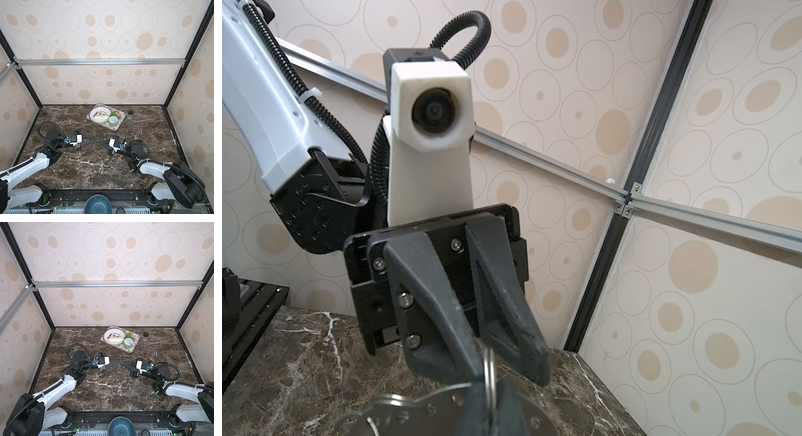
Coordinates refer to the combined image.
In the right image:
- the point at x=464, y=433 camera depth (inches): 2.7
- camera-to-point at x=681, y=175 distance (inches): 29.7
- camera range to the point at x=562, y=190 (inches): 31.5
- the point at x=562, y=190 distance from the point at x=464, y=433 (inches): 29.6
